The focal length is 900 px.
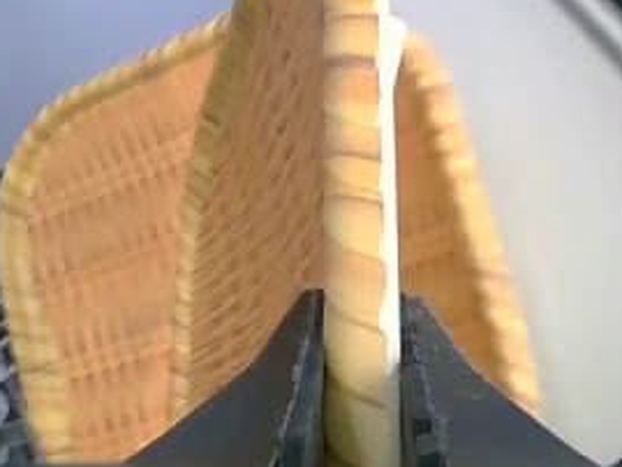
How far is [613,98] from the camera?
28.8cm

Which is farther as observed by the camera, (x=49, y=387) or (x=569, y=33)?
(x=49, y=387)

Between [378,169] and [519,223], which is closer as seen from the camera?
[378,169]

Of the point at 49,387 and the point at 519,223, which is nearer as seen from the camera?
the point at 519,223

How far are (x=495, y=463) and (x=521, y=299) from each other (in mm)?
245

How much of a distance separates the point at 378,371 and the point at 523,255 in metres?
0.22

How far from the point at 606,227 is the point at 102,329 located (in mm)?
187

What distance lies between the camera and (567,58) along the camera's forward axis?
299 mm

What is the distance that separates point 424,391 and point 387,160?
0.03 m

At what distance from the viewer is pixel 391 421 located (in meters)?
0.11

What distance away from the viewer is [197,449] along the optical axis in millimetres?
85

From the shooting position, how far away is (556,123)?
0.996 feet

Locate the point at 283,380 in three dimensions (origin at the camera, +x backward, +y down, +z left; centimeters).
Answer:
(-10.4, 1.7, 0.3)

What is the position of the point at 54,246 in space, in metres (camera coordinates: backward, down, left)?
(-0.354, 0.005, 0.098)

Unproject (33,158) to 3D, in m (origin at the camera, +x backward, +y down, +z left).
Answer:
(-0.358, -0.029, 0.107)

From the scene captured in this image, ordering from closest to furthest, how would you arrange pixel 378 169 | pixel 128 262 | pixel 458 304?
pixel 378 169 → pixel 458 304 → pixel 128 262

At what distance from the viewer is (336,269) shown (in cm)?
11.6

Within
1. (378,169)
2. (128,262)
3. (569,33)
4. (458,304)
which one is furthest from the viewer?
(128,262)

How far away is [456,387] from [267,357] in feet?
0.08

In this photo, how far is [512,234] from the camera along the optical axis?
0.32 metres

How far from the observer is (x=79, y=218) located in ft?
1.16

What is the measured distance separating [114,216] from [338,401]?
0.825 feet

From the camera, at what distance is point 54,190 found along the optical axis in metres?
0.36
